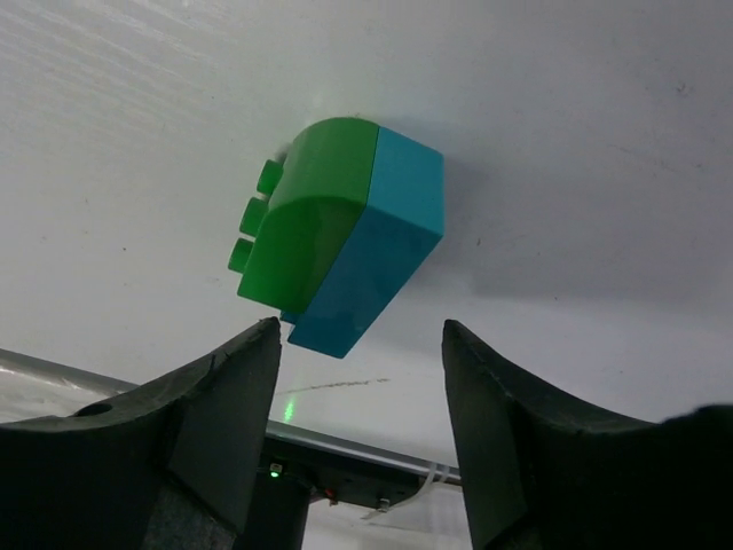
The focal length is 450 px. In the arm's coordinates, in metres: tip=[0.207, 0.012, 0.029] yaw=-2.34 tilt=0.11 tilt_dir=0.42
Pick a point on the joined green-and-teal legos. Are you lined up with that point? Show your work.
Joined green-and-teal legos: at (344, 235)
Going straight down, the gripper lands at: (359, 328)
Offset right in the picture ≈ 0.000 m
Offset up in the picture ≈ 0.054 m
Picture right, in the arm's axes = (cos(yaw), sin(yaw)) = (cos(-2.34), sin(-2.34)) = (-0.696, -0.718)
Picture up, in the arm's axes = (-sin(yaw), cos(yaw)) = (0.718, -0.696)
Move = offset right × picture right + offset up × picture up = 0.000 × (-0.696, -0.718) + 0.054 × (0.718, -0.696) = (0.039, -0.038) m
New position = tip + move = (0.207, 0.012) + (0.039, -0.038) = (0.246, -0.026) m
Distance to move = √(0.039² + (-0.038)²) = 0.054 m
Lined up (within 0.02 m)? 0.054 ≥ 0.02, so no
